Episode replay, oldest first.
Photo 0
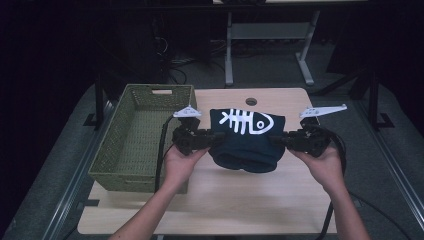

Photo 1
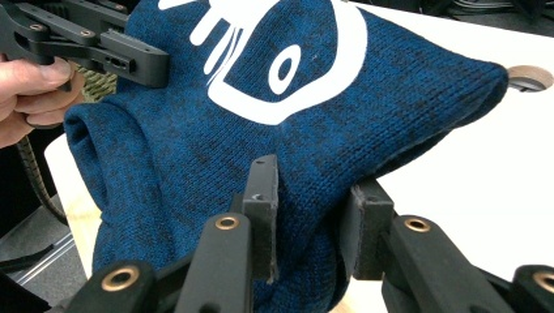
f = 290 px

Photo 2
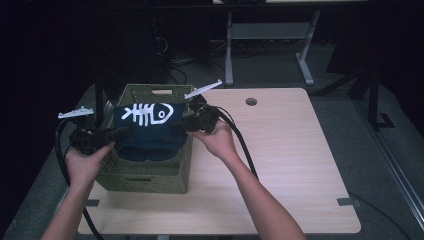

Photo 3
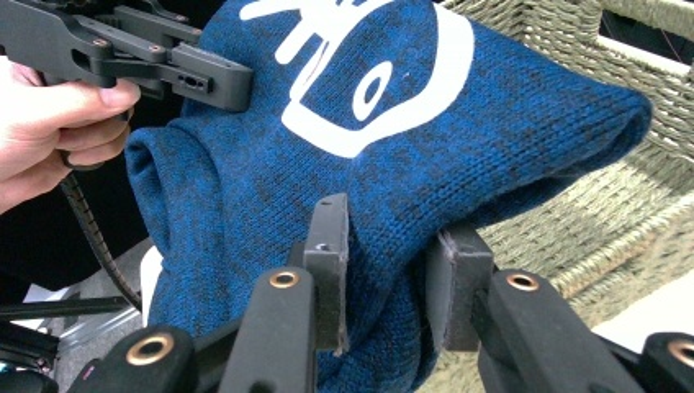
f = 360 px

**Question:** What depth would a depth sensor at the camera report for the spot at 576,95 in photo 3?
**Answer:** 66 mm

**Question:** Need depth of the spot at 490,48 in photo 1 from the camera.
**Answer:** 371 mm

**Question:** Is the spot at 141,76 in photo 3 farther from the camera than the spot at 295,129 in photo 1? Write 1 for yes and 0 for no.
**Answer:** 1

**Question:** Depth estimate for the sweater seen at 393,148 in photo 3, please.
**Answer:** 88 mm

